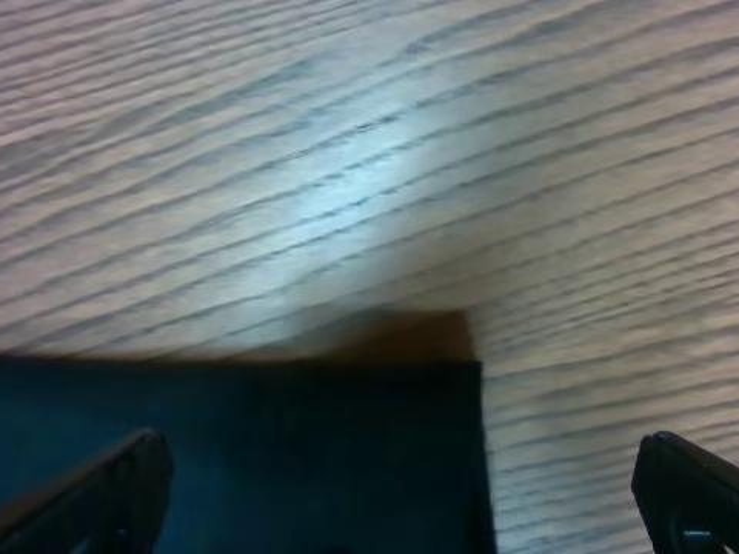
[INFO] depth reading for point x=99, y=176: 179 millimetres
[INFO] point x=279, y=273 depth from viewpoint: 178 millimetres
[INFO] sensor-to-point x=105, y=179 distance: 179 millimetres
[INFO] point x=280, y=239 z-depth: 177 millimetres
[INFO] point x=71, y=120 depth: 177 millimetres
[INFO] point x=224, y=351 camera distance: 183 millimetres
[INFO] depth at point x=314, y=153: 173 millimetres
